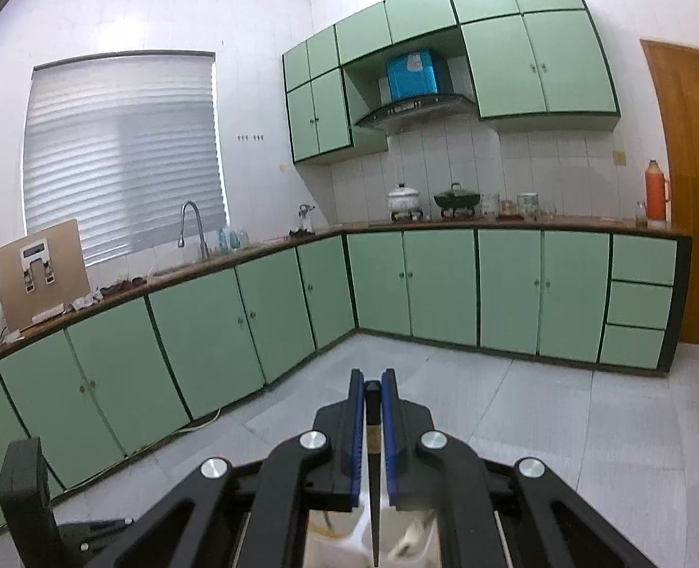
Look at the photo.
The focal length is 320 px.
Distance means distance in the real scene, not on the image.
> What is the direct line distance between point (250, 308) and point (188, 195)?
That's roughly 92.6 centimetres.
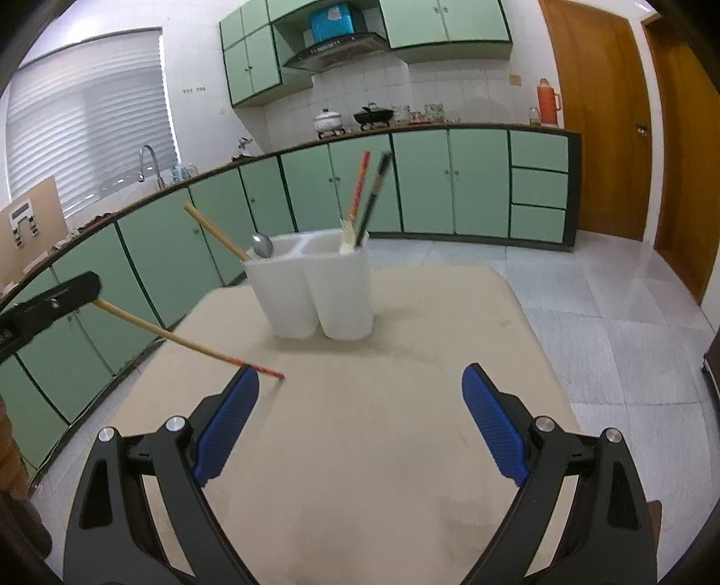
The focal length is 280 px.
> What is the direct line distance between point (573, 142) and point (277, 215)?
That's roughly 212.1 centimetres.
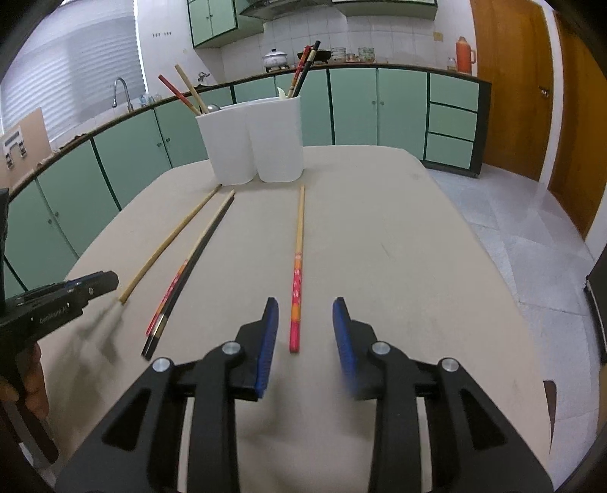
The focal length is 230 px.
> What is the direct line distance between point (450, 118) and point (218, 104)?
That's roughly 185.7 centimetres.
